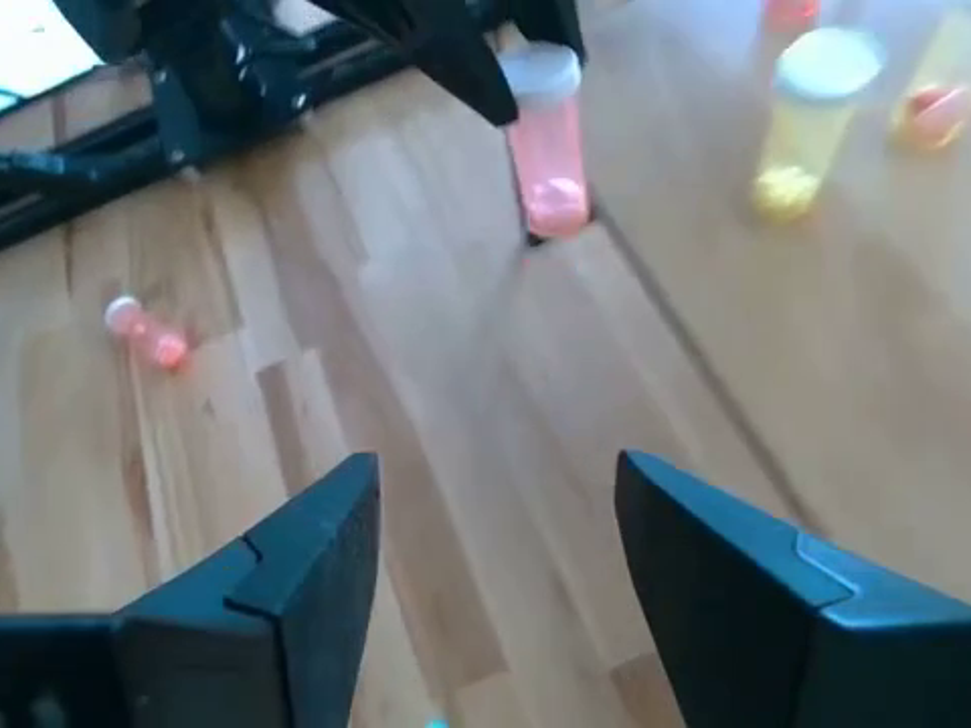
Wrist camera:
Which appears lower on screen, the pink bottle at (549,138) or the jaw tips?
The jaw tips.
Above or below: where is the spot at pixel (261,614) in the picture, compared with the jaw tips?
Below.
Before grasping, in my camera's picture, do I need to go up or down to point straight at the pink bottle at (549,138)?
up
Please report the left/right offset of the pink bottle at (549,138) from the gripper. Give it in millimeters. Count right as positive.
23
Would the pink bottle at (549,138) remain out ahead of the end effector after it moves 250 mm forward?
No.
